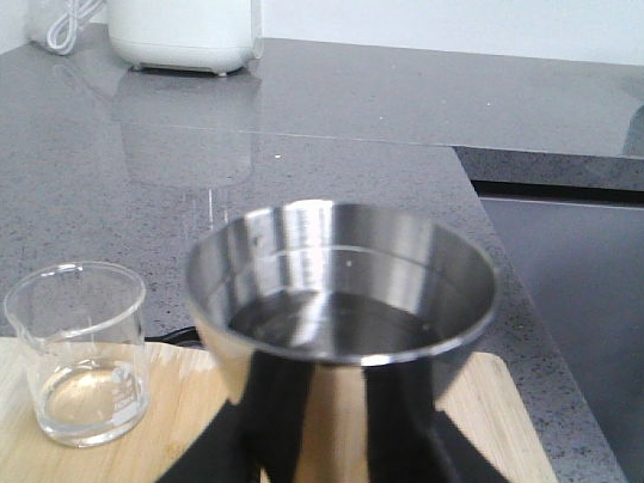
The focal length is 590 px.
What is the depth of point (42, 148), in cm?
56.8
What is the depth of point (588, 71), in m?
1.138
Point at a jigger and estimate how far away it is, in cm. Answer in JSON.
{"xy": [341, 313], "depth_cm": 11.4}
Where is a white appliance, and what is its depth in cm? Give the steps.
Position in the image: (179, 35)
Edge pixels: (110, 37), (259, 37)
Size in the image = 259 - 110 = 149 px
True size: about 20.8 cm
Depth = focal length * true size / size in the image = 590 * 20.8 / 149 = 82.4 cm
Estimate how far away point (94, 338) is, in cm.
22.0
